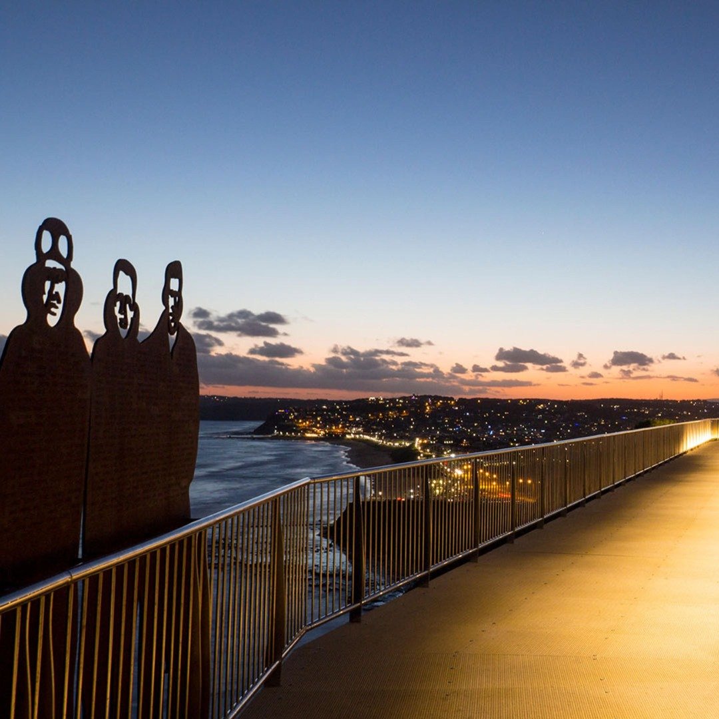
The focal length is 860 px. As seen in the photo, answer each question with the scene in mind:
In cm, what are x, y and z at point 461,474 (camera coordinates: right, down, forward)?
(115, 130, 970)

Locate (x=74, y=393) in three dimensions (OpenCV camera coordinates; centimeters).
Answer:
(-302, 36, 907)

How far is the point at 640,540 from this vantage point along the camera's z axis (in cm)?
1115

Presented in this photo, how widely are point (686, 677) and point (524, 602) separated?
2.21 metres

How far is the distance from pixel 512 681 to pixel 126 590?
2.98 metres

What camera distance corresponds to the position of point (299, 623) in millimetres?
6230

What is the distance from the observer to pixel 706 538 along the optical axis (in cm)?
1133

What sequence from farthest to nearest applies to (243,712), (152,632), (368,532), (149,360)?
(149,360) → (368,532) → (243,712) → (152,632)

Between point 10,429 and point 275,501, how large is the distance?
3.67 m

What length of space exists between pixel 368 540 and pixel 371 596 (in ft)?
1.58

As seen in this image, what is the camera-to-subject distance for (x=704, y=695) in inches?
206

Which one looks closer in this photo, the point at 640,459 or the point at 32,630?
the point at 32,630

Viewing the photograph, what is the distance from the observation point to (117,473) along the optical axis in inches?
386

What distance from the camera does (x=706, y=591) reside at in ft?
27.0

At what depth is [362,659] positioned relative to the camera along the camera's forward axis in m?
6.04

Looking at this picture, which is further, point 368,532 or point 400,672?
point 368,532

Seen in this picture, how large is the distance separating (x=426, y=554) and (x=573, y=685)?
10.5 ft

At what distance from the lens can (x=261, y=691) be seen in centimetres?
539

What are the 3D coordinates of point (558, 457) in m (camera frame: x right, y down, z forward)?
(3.16, 1.56, 13.64)

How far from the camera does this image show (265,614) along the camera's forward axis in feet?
17.9

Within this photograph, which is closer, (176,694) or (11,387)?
(176,694)

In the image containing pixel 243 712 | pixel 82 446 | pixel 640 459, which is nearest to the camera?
pixel 243 712

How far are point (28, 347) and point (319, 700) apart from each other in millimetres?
4912
